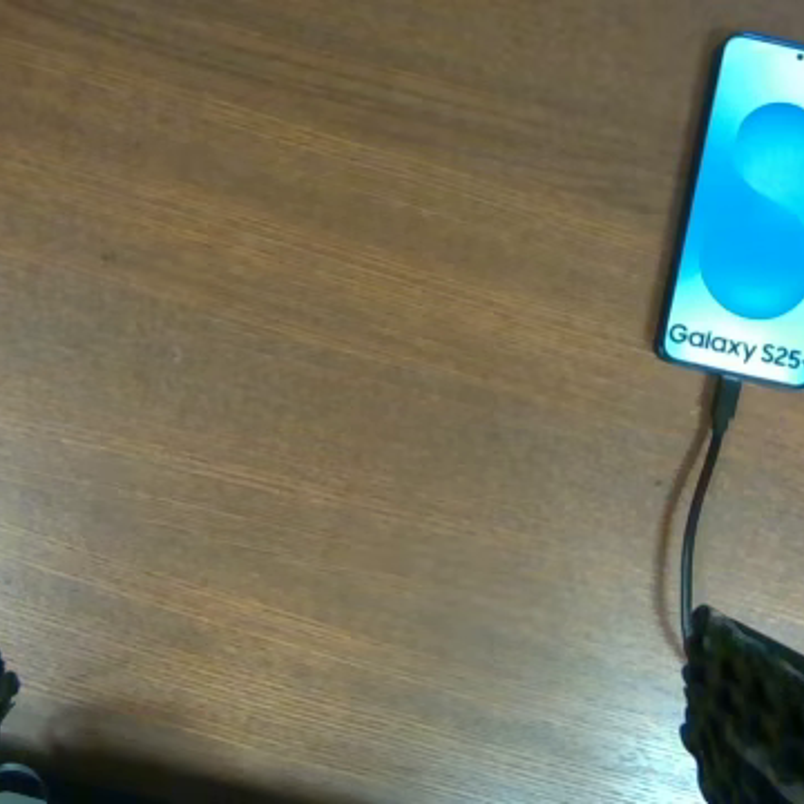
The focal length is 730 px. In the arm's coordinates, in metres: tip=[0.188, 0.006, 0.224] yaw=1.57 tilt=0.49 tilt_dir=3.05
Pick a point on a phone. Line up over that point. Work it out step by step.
Phone: at (789, 108)
Going straight down, the gripper lands at: (323, 494)
Gap right in the picture ≈ 0.216 m
Gap up in the picture ≈ 0.181 m
Picture right, in the arm's axes = (cos(yaw), sin(yaw)) = (cos(1.57), sin(1.57)) = (0.001, 1.000)
Picture up, in the arm's axes = (-sin(yaw), cos(yaw)) = (-1.000, 0.001)
Move = gap right × picture right + gap up × picture up = 0.216 × (0.001, 1.000) + 0.181 × (-1.000, 0.001) = (-0.181, 0.216) m
Target = tip + move = (0.188, 0.006) + (-0.181, 0.216) = (0.007, 0.222) m
Length of the move = √((-0.181)² + 0.216²) = 0.282 m
Lined up to begin with (within 0.02 m)? 0.282 ≥ 0.02, so no
